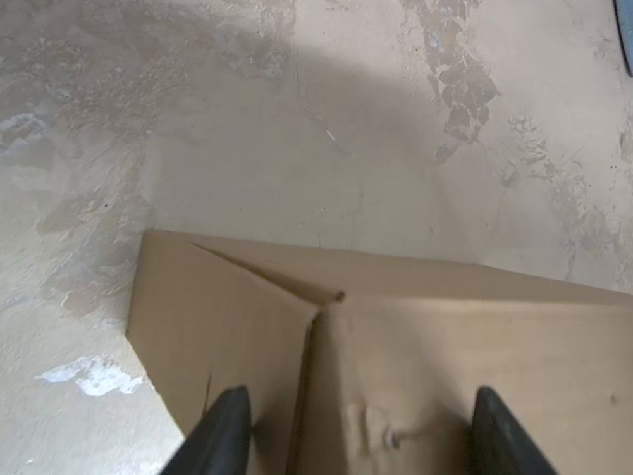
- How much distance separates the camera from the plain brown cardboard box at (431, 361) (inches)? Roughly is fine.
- Somewhere near 4 inches.
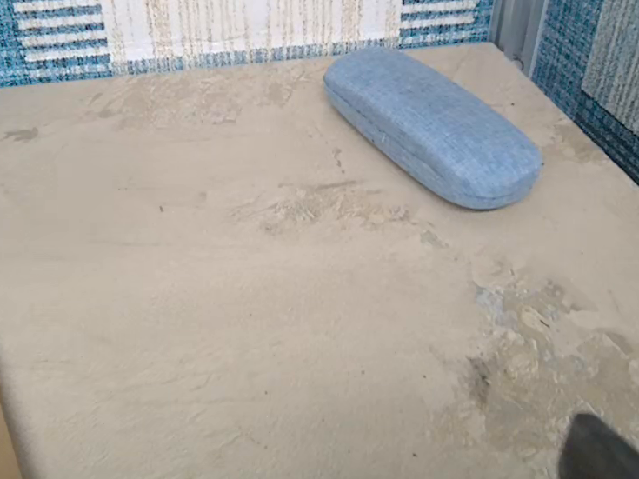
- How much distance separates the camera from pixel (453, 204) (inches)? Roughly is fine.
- Somewhere near 13 inches.
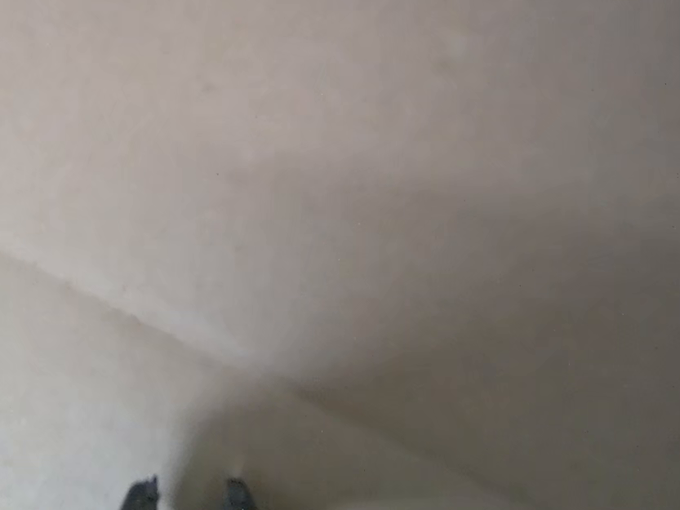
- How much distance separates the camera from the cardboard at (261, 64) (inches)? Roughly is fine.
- Somewhere near 4 inches.
